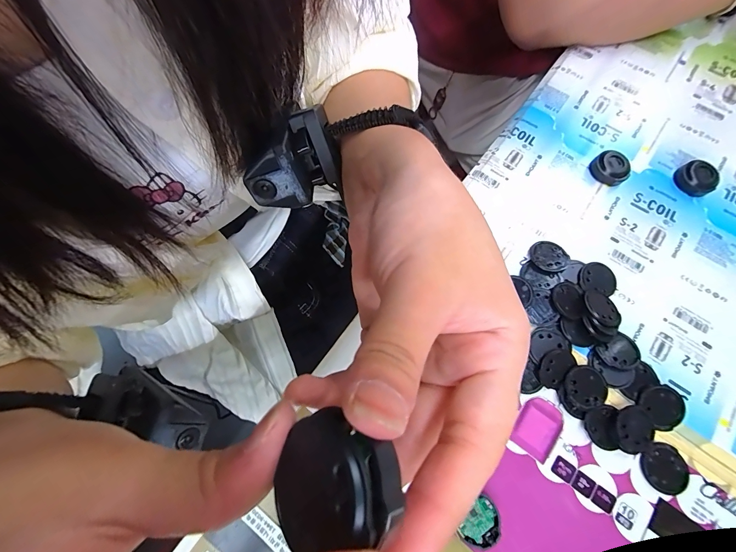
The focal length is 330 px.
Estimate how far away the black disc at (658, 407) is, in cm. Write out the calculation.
Opposite edges: (647, 388), (677, 426)
True span ≈ 3.4 cm
Apparent span = √((677 - 647)² + (426 - 388)²) = 48 px
Depth = focal length × true span / apparent span = 330 × 3.4 / 48 = 23.4 cm
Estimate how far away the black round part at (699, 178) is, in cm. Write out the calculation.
Opposite edges: (672, 177), (719, 177)
True span ≈ 4.1 cm
Apparent span = 719 - 672 = 47 px
Depth = focal length × true span / apparent span = 330 × 4.1 / 47 = 28.8 cm
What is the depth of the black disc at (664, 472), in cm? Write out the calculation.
Opposite edges: (649, 446), (681, 492)
True span ≈ 3.8 cm
Apparent span = √((681 - 649)² + (492 - 446)²) = 56 px
Depth = focal length × true span / apparent span = 330 × 3.8 / 56 = 22.4 cm
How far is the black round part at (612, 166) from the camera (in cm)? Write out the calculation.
Opposite edges: (588, 168), (630, 168)
True span ≈ 3.8 cm
Apparent span = 630 - 588 = 42 px
Depth = focal length × true span / apparent span = 330 × 3.8 / 42 = 29.9 cm
